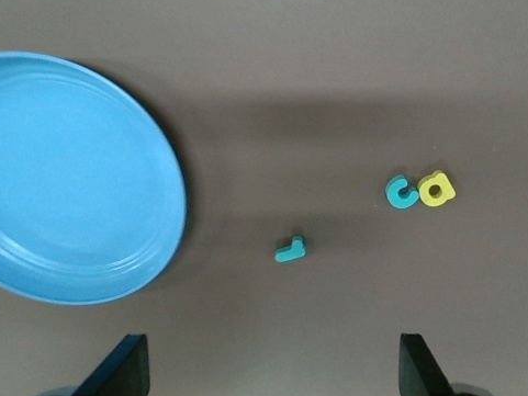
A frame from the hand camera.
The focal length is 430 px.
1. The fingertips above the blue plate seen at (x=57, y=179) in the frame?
No.
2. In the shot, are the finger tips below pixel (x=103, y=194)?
Yes.
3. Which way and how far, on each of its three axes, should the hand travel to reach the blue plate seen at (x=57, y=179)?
17.8cm left, 5.0cm up and 16.5cm forward in the hand's frame.
